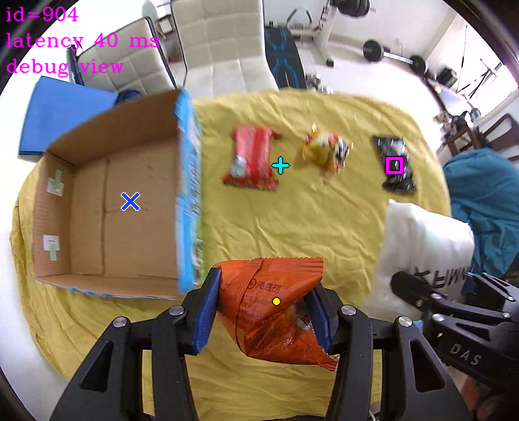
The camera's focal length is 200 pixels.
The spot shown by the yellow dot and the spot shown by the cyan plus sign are 25.2 cm apart.
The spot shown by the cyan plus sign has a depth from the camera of 30.6 cm.
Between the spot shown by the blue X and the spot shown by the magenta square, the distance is 46.7 cm.
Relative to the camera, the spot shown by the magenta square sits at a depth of 29.2 cm.
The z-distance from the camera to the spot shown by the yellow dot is 8.7 cm.
